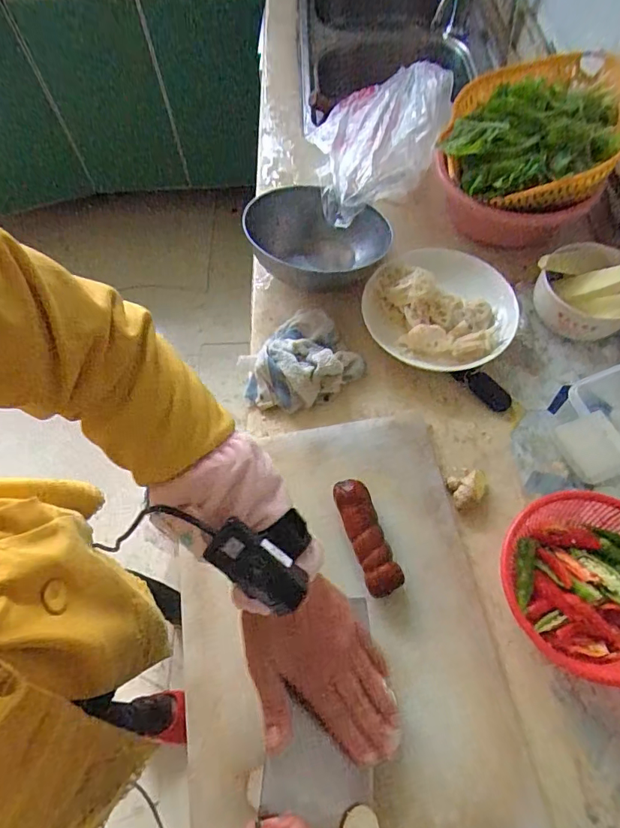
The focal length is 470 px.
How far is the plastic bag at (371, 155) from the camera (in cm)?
69.7
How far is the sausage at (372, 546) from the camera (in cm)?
49.7
